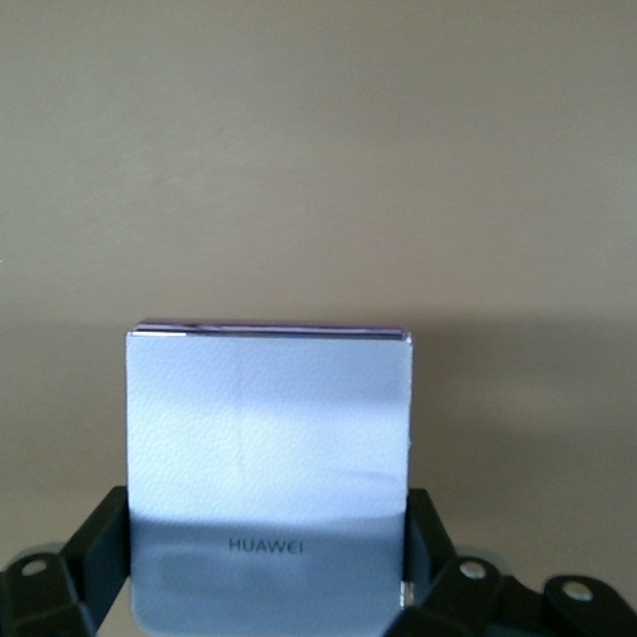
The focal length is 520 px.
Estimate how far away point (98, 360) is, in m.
0.269
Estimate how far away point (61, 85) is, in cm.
25.0
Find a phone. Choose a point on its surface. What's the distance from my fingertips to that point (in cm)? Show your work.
Where the fingertips would meet: at (274, 507), depth ~ 16.4 cm
Phone: at (268, 430), depth ~ 13.1 cm
Forward = object depth - fingertip depth = 13.1 - 16.4 = -3.3 cm
Right of the fingertips ~ 0.1 cm
Down from the fingertips ~ -3.2 cm
Distance = sqrt(forward**2 + right**2 + down**2) = sqrt((-3.3)**2 + 0.1**2 + (-3.2)**2) = 4.6 cm
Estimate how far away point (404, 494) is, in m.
0.133
